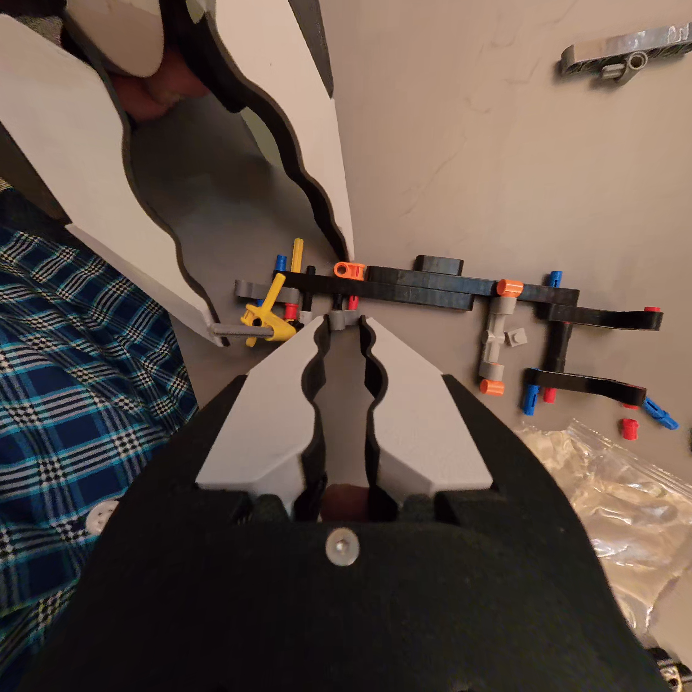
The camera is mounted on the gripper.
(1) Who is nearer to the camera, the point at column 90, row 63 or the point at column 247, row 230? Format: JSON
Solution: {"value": "point at column 90, row 63"}
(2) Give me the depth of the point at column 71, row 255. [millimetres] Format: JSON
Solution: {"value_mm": 175}
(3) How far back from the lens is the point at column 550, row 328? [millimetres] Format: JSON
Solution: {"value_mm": 148}
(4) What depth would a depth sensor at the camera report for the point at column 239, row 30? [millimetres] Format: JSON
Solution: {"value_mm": 83}
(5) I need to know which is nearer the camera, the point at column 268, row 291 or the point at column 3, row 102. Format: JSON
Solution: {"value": "point at column 3, row 102"}
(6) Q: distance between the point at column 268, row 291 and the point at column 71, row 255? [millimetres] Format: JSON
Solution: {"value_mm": 129}
